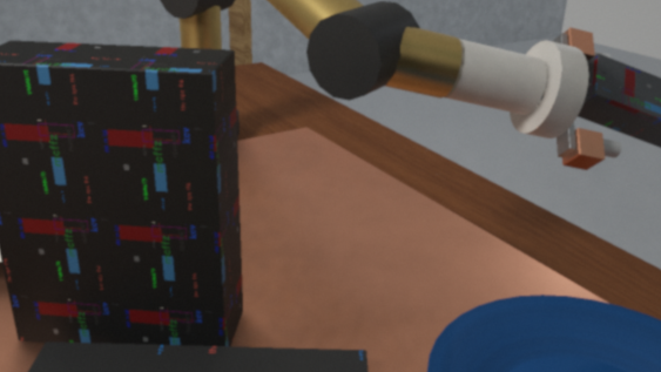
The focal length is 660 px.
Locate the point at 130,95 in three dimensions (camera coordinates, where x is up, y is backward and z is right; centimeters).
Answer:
(5.3, -38.3, -11.7)

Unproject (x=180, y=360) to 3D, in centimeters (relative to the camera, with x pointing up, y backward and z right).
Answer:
(-11.7, -44.0, -10.1)

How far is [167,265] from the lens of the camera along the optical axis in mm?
431

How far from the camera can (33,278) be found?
0.446 metres

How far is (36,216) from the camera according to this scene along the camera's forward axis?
1.392ft

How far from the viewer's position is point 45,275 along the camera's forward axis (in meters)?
0.443

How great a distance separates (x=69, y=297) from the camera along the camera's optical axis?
1.475 ft

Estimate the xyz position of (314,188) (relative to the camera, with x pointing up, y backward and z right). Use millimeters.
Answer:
(-3, -716, -18)

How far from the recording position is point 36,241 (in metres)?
0.432

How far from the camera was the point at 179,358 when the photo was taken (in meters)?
0.442

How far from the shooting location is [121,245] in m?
0.428

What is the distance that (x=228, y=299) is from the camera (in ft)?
1.490
